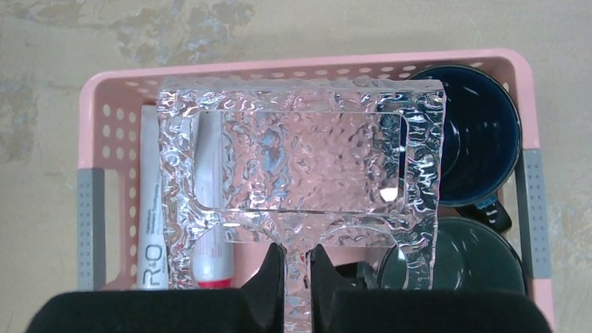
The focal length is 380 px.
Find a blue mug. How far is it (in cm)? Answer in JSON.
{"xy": [473, 134], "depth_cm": 27.0}
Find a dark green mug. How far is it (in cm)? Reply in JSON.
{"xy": [460, 260], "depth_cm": 24.6}
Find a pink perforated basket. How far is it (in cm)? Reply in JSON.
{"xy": [304, 64], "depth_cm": 24.6}
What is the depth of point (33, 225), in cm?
33.3
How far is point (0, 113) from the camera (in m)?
0.343
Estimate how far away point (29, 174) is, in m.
0.337
